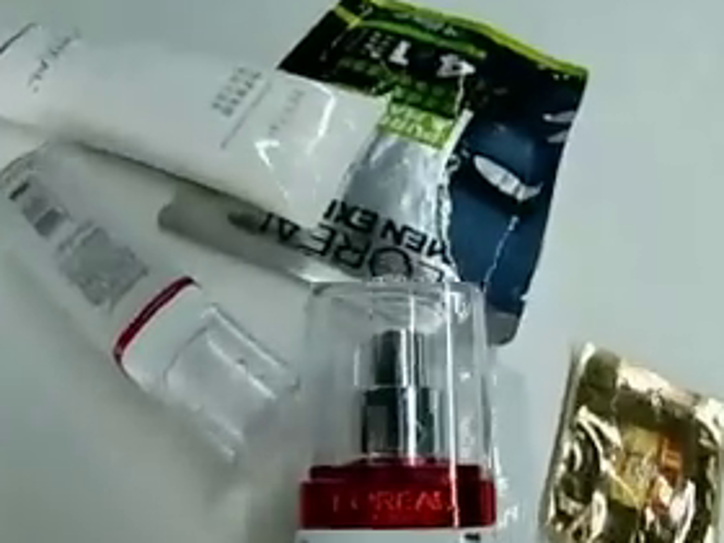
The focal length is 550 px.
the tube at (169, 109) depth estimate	7 inches
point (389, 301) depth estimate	4 inches
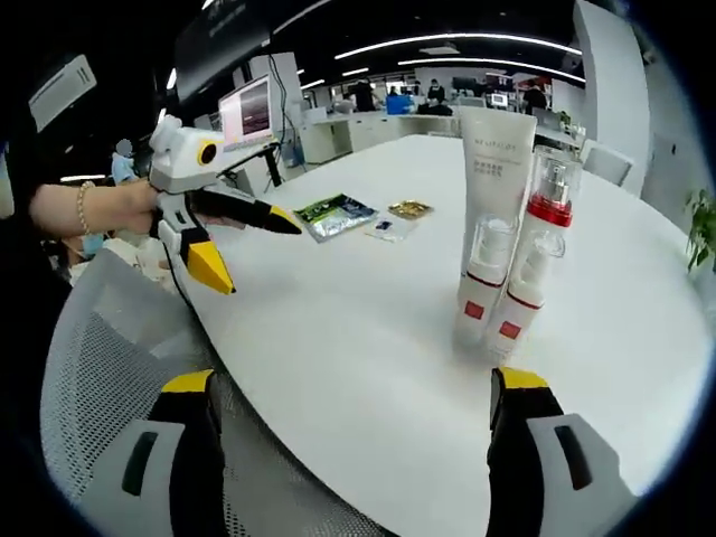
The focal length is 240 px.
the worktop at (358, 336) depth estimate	9 inches
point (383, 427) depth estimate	6 inches
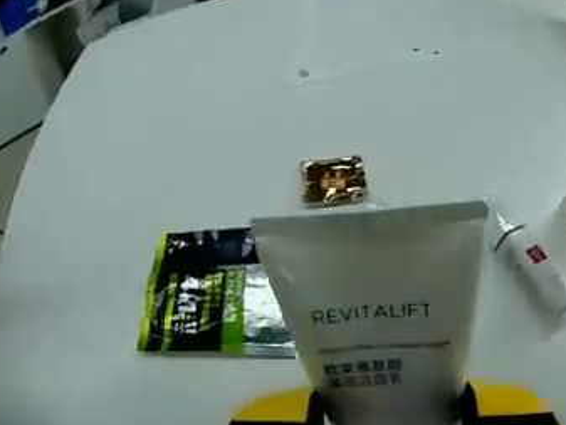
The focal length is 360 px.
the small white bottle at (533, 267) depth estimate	9 inches
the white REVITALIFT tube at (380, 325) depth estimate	3 inches
